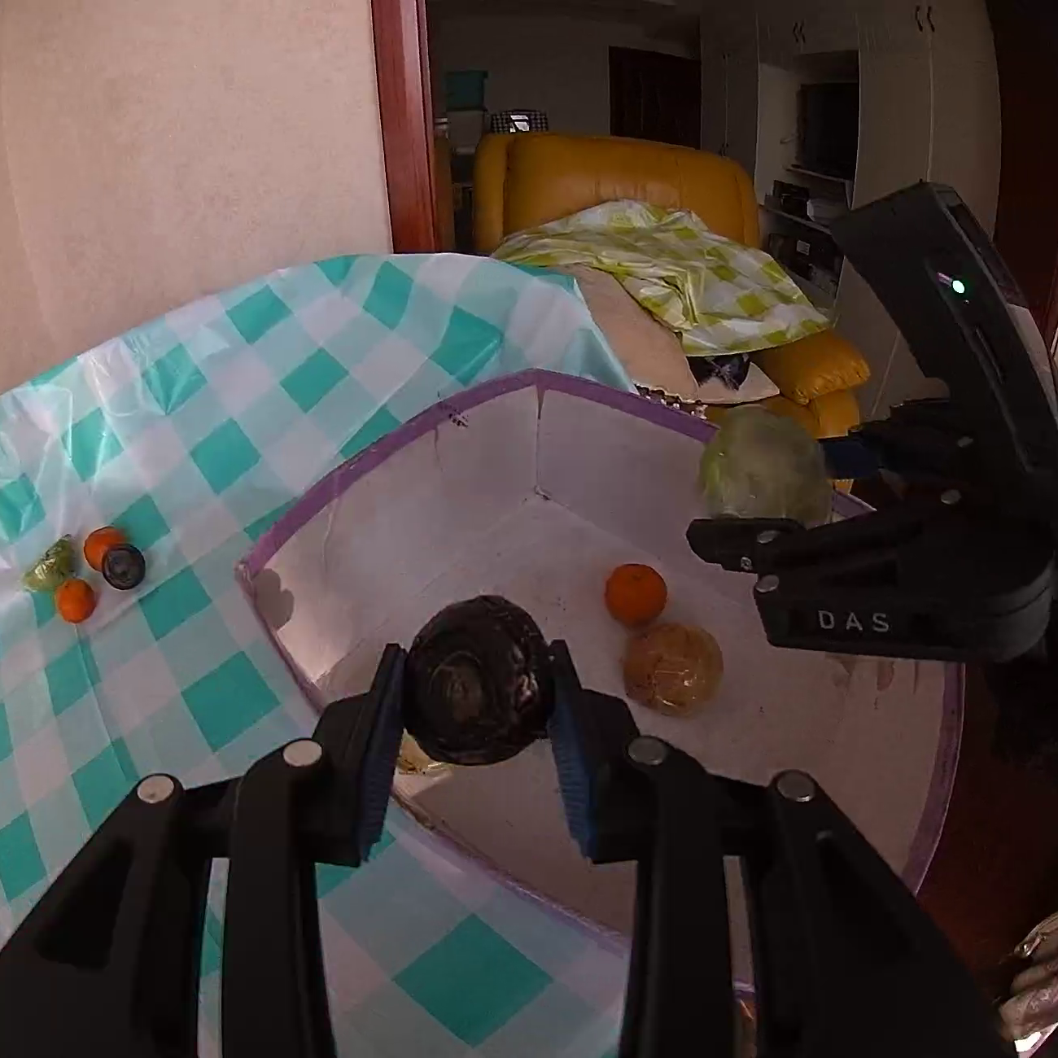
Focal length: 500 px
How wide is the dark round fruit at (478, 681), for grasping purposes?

3.2 cm

